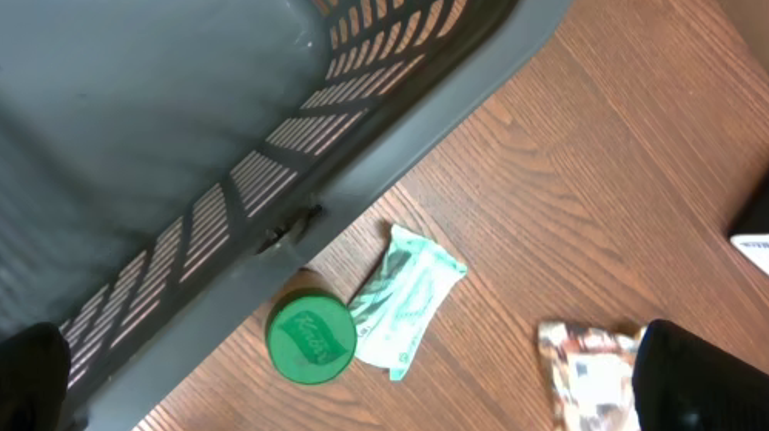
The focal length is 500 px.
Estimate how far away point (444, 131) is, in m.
0.168
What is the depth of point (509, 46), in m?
0.171
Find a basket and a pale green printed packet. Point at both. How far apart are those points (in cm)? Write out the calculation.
Basket: at (156, 74), depth: about 40.8 cm
Pale green printed packet: at (402, 294), depth: about 43.0 cm
Difference across the image: about 27.5 cm
Depth difference = 43.0 - 40.8 = 2.2 cm
Distance = sqrt(difference across the image^2 + depth difference^2) = sqrt(27.5^2 + 2.2^2) = 27.6 cm
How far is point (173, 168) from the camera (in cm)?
41.3
